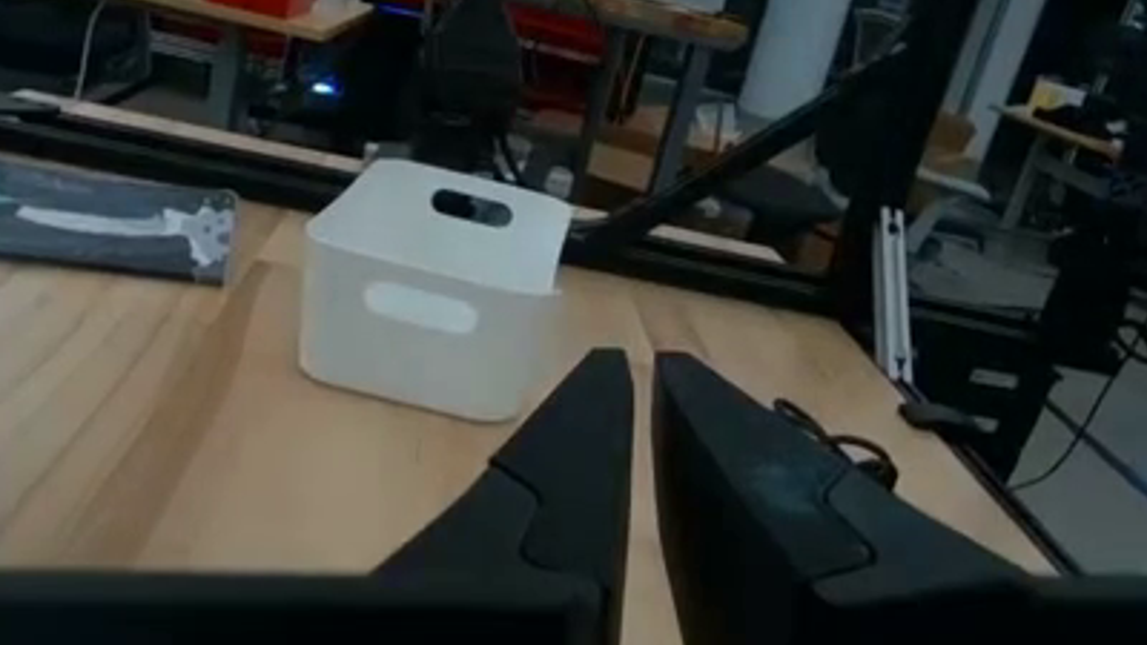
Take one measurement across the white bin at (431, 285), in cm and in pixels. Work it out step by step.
Physical size ≈ 13.5 cm
Edges: (309, 257), (551, 317)
Size in pixels = √((551 − 309)² + (317 − 257)²) = 249 px
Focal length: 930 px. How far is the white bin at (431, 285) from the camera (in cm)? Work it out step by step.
Depth = focal length × physical size ÷ size in pixels = 930 × 13.5 ÷ 249 = 50.4 cm
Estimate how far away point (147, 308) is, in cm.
53.4
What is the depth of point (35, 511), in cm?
35.5
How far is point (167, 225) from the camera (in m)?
0.64
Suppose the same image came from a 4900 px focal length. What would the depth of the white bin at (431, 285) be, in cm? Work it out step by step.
Depth = focal length × physical size ÷ size in pixels = 4900 × 13.5 ÷ 249 = 265.7 cm
